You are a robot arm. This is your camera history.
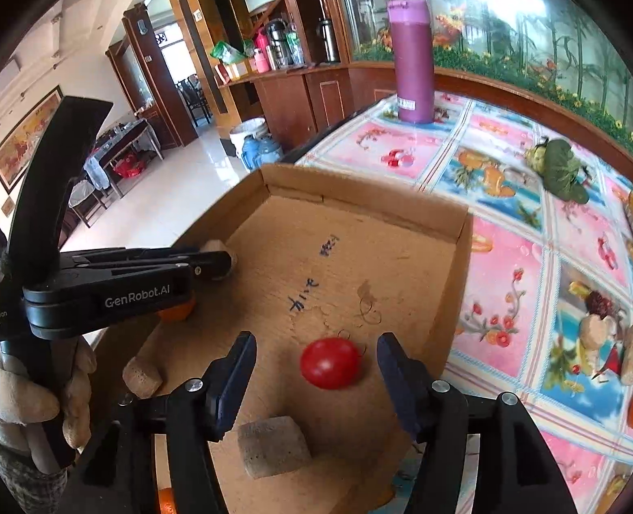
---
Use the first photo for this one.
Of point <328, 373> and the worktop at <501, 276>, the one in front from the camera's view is point <328, 373>.
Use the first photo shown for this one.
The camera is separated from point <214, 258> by 0.16 m.
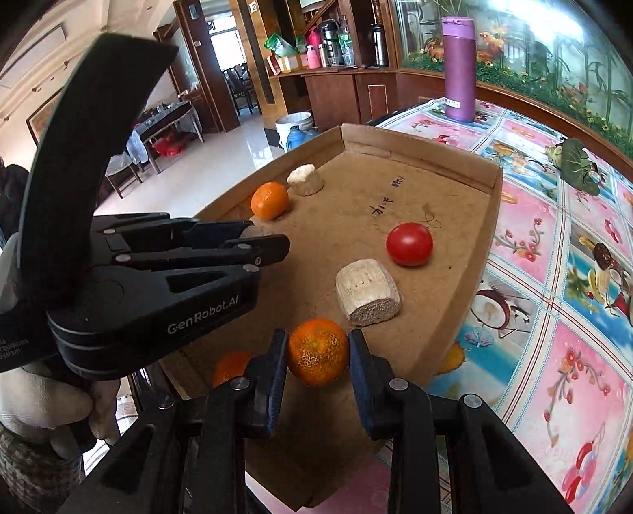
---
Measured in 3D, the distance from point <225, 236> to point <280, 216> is 0.08 m.
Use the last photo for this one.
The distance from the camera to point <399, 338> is 0.14 m.
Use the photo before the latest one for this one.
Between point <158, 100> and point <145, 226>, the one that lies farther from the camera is point <158, 100>.
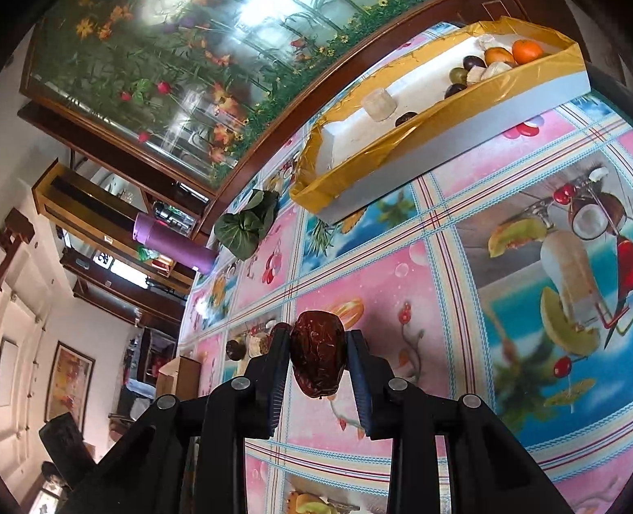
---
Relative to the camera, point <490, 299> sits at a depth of 0.10 m.
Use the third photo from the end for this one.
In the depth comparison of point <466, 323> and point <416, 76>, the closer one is point <466, 323>.
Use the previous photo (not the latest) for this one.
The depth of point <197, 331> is 0.07 m.
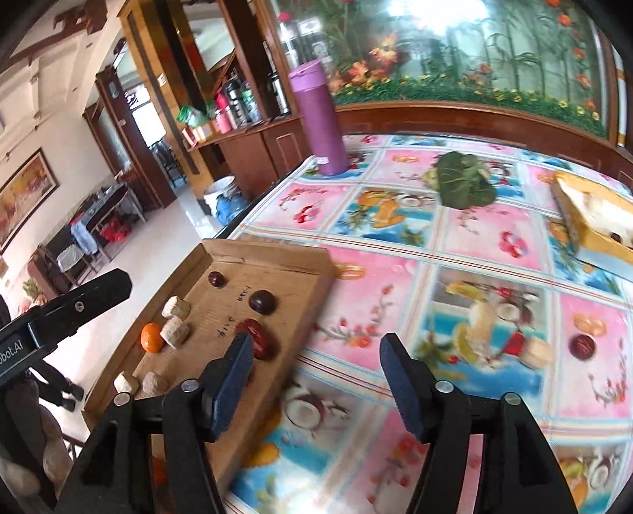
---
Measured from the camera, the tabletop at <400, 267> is 0.25 m away.
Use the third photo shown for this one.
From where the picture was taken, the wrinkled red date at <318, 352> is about 0.11 m away.
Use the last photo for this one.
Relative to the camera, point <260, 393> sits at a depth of 0.16 m.
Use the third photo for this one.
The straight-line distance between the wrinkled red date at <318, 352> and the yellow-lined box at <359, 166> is 0.13 m.
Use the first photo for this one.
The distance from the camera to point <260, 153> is 1.46 m.
